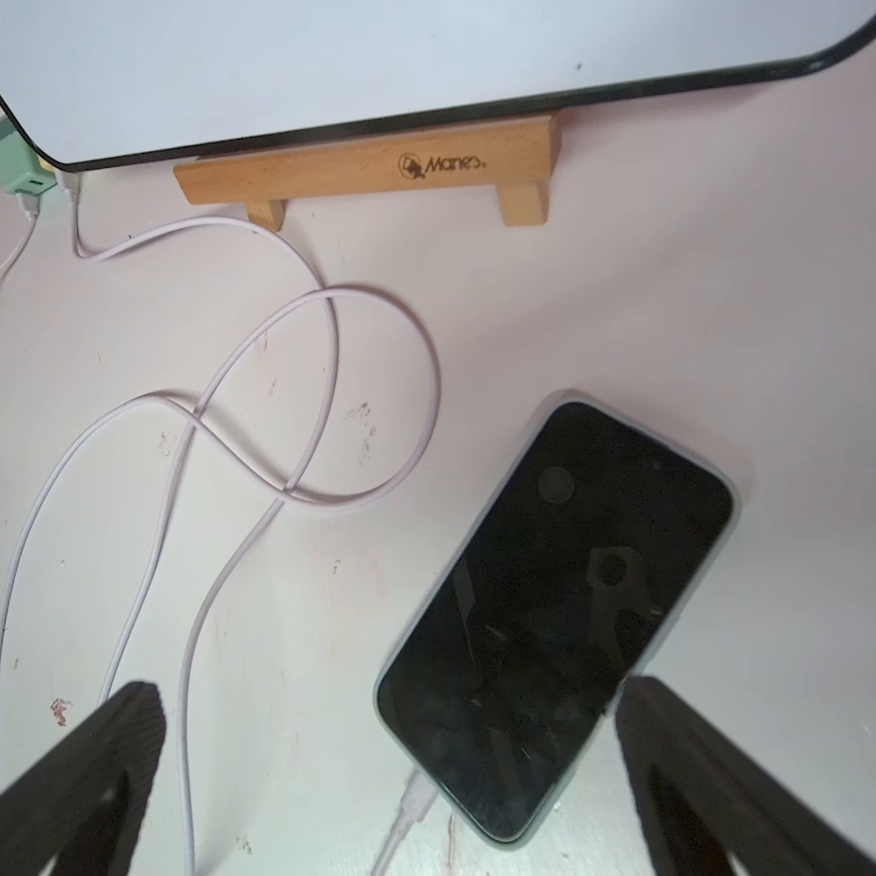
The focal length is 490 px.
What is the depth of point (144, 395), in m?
0.316
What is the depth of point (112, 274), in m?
0.360
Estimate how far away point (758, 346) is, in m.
0.188
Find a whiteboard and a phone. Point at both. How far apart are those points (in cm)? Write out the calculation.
Whiteboard: at (117, 80), depth ≈ 25.6 cm
Phone: at (604, 524), depth ≈ 18.5 cm
Offset in the image plane ≈ 30.1 cm
Depth offset = 25.6 - 18.5 = 7.1 cm
Distance = √(offset in the image plane² + depth offset²) = √(30.1² + 7.1²) = 30.9 cm
